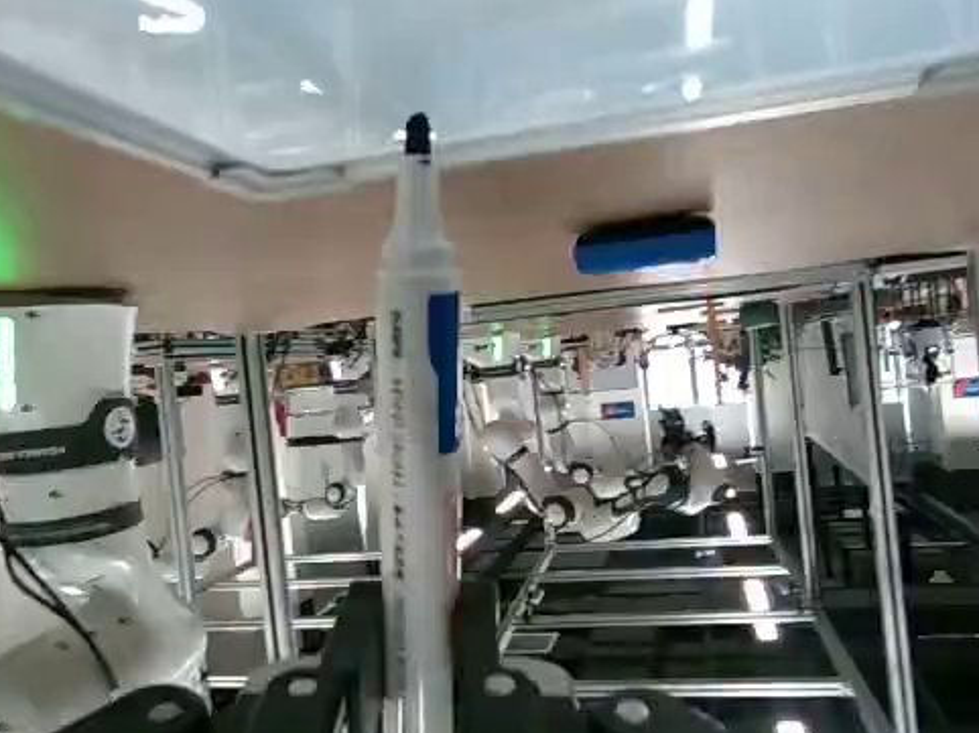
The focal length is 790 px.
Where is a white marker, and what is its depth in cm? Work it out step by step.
Location: (415, 279)
Edges: (380, 477), (458, 477)
Apparent size = 458 - 380 = 78 px
Real size ≈ 1.4 cm
Distance = focal length · real size / apparent size = 790 · 1.4 / 78 = 14.2 cm
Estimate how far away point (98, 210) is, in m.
0.37
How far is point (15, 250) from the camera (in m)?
0.45
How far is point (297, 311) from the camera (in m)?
1.00
